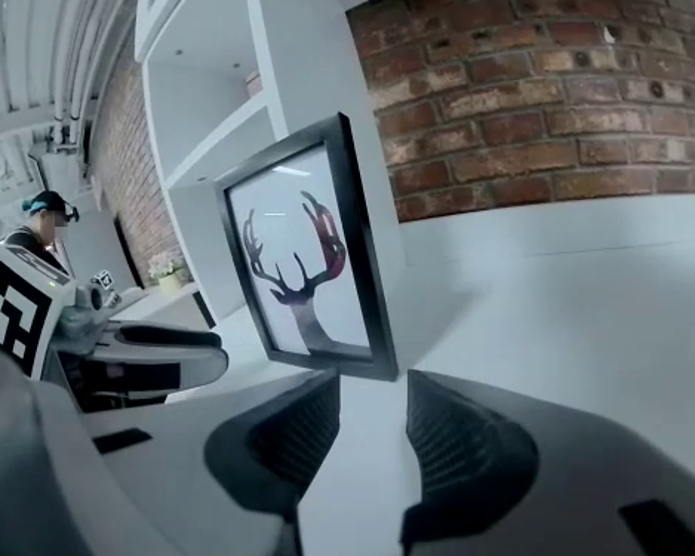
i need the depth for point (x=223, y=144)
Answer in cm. 20.4 cm
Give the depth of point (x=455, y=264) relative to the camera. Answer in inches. 13.4 in
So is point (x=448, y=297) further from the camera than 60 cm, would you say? No
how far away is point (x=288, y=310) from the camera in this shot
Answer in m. 0.209 m
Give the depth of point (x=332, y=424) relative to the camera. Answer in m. 0.102 m
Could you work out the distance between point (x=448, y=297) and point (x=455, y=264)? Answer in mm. 102 mm
